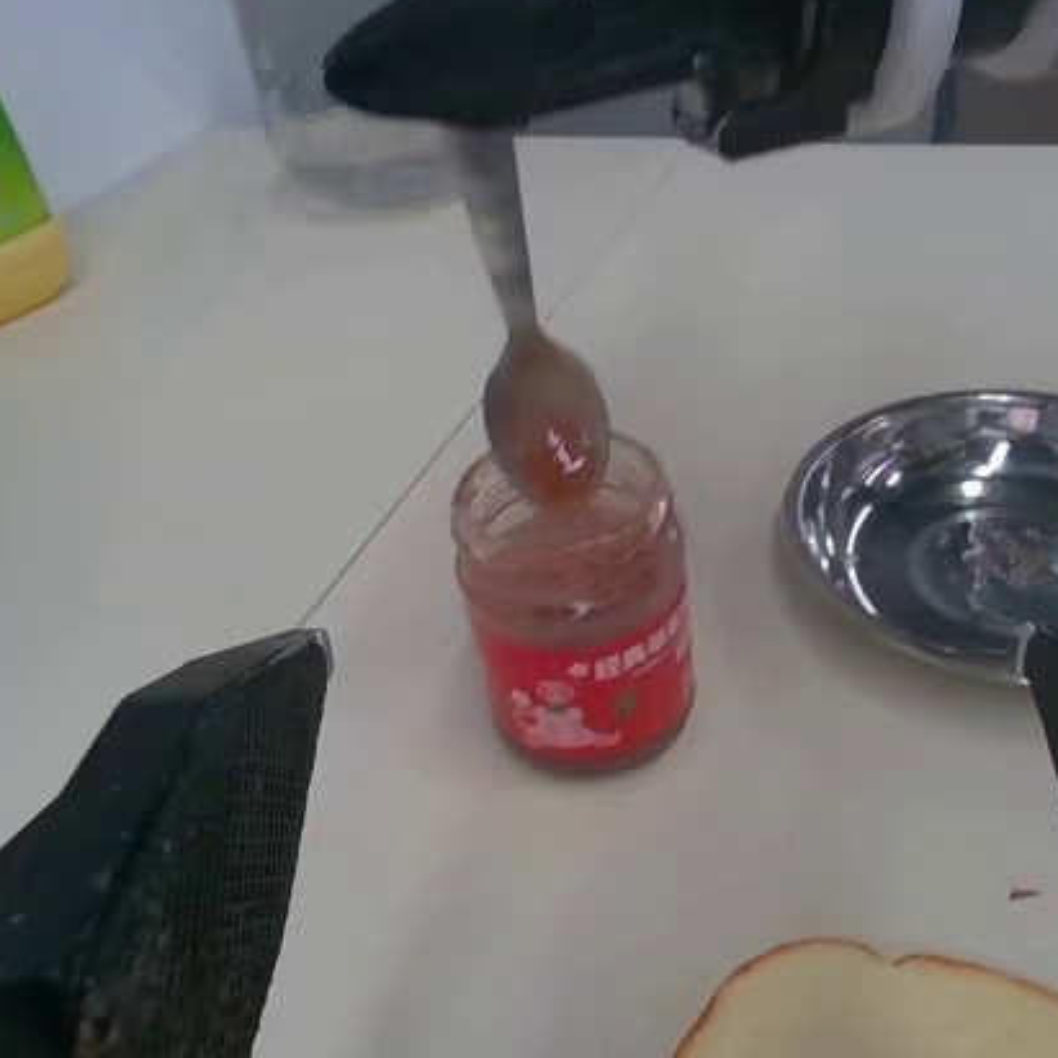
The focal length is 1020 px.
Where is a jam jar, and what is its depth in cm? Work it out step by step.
Position in the image: (575, 590)
Edges: (473, 625), (687, 592)
Size in pixels = √((687 − 473)² + (625 − 592)²) = 217 px
True size ≈ 5.3 cm
Distance from the camera = focal length × true size / size in pixels = 1020 × 5.3 / 217 = 24.9 cm
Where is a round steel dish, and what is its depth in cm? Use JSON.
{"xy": [958, 518], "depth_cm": 33.3}
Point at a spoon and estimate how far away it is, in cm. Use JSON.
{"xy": [547, 415], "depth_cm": 22.4}
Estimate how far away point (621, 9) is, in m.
0.180
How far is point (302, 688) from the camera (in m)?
0.092
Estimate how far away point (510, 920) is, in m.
0.244
